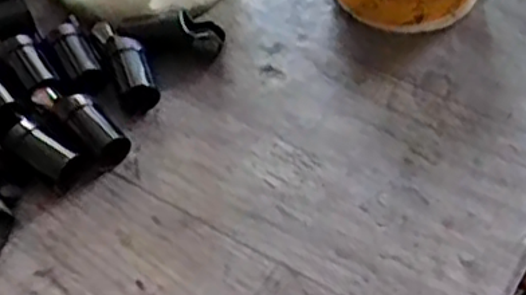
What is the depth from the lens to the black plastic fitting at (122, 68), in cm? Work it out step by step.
Edge pixels: (105, 22), (145, 114)
Actual span parallel to the image plane ~ 5.1 cm
Span in the image = sqrt((145 - 105)**2 + (114 - 22)**2) = 100 px
Focal length ~ 750 px
Distance = focal length * actual span / span in the image = 750 * 5.1 / 100 = 38.2 cm
